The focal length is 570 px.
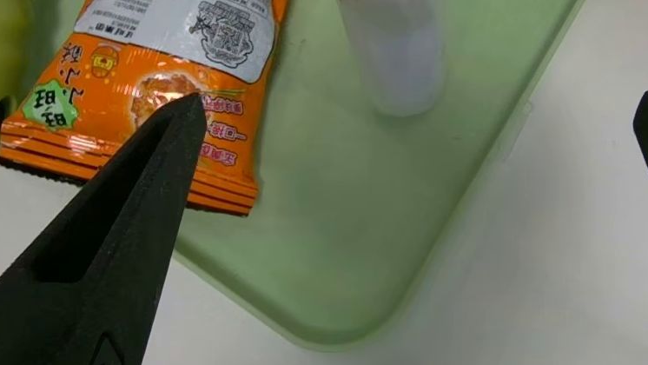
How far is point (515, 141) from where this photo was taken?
0.797ft

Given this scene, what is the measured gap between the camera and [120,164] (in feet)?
0.316

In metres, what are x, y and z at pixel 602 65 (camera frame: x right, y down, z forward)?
(0.127, -0.053, 0.243)

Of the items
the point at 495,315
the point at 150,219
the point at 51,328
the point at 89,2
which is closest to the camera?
the point at 51,328

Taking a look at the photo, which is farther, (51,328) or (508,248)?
(508,248)

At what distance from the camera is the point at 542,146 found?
0.786 feet

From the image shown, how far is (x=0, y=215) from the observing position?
28.6 centimetres

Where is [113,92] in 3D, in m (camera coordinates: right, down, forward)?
(-0.084, -0.037, 0.232)

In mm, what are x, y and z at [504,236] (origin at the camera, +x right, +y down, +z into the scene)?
(76, 23, 233)

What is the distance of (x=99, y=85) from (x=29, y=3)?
90 millimetres

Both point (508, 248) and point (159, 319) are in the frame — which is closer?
point (508, 248)

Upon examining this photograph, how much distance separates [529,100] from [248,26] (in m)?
0.128

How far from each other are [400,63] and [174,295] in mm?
143

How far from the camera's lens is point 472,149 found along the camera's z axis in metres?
0.243

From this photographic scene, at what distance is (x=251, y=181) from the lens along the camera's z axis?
248mm

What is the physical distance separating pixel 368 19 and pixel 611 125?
131 millimetres

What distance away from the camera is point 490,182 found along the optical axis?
24.0 centimetres

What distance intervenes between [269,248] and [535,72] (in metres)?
0.141

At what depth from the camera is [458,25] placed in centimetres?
25.9

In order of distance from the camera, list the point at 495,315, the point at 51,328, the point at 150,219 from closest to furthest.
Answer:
the point at 51,328
the point at 150,219
the point at 495,315

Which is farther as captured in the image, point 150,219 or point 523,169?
point 523,169

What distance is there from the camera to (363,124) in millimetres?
256

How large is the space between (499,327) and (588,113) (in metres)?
0.100
